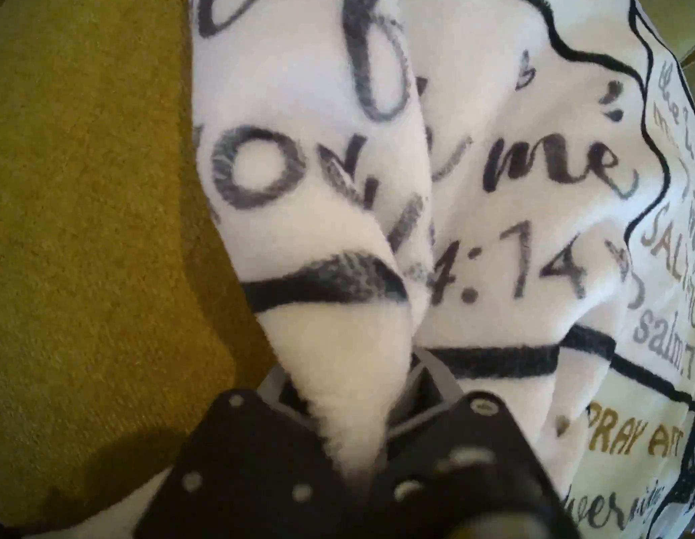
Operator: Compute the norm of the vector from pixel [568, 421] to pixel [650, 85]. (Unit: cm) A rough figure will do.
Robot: About 25 cm, straight-line.
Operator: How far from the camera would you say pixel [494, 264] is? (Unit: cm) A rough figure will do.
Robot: 12 cm.
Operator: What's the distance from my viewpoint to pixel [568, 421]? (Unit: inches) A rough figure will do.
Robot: Roughly 5 in from the viewpoint.
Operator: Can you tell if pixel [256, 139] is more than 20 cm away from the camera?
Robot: No
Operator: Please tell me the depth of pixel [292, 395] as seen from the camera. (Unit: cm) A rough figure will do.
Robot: I'd estimate 8 cm.
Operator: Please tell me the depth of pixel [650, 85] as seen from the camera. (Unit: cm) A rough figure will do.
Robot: Approximately 19 cm.
